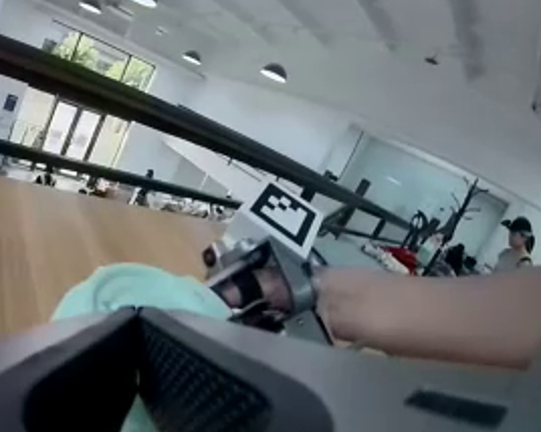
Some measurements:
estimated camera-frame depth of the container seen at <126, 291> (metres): 0.139
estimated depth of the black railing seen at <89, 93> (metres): 0.551
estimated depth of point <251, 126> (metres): 6.649
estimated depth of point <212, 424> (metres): 0.079
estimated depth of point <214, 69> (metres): 6.680
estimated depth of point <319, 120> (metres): 6.365
